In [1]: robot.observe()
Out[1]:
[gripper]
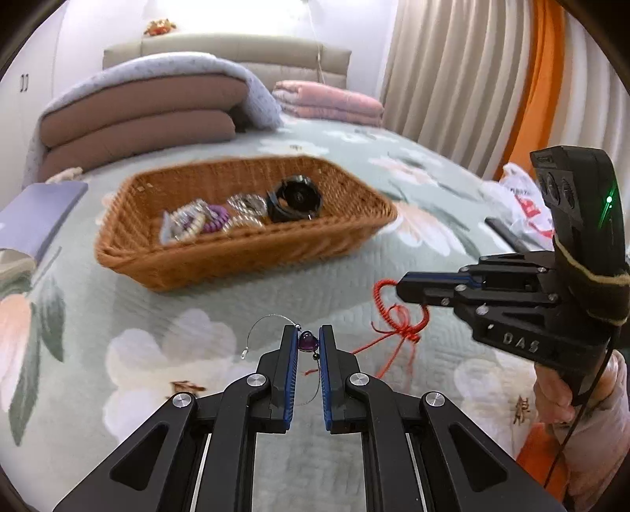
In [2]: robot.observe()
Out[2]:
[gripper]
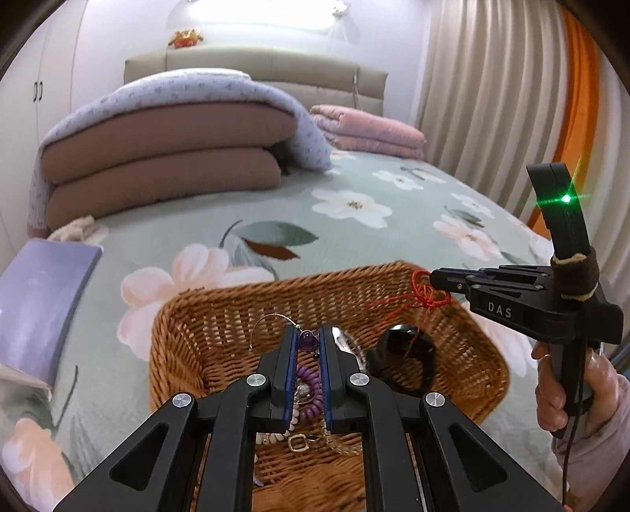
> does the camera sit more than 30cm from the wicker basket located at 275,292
no
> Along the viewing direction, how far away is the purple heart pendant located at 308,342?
The distance between the lens and the purple heart pendant located at 308,342 is 11.5cm.
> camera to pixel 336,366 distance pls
Relative to the camera, pixel 336,366 sits at a depth of 8.6cm.
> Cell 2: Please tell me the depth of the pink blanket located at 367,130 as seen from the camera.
Judging by eye, the pink blanket located at 367,130 is 109.7cm from the camera.
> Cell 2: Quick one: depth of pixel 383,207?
Looking through the camera, pixel 383,207 is about 55.7cm away.
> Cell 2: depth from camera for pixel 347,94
The distance between the lens and pixel 347,94 is 146.7cm.
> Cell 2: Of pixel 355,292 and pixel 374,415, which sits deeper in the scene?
Between pixel 355,292 and pixel 374,415, the more distant from the lens is pixel 355,292.
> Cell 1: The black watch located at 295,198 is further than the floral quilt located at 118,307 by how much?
The camera's distance to the black watch located at 295,198 is greater than its distance to the floral quilt located at 118,307 by 11.9cm.
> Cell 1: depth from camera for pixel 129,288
Looking through the camera, pixel 129,288 is about 17.9cm away.
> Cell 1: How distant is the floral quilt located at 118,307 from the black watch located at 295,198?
The direct distance between the black watch located at 295,198 and the floral quilt located at 118,307 works out to 22.3cm.
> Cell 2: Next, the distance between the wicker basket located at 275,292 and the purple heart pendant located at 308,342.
Measured point to point, the wicker basket located at 275,292 and the purple heart pendant located at 308,342 are 9.8cm apart.
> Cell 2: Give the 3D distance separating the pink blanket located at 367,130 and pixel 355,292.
Between the pink blanket located at 367,130 and pixel 355,292, the distance is 110.9cm.
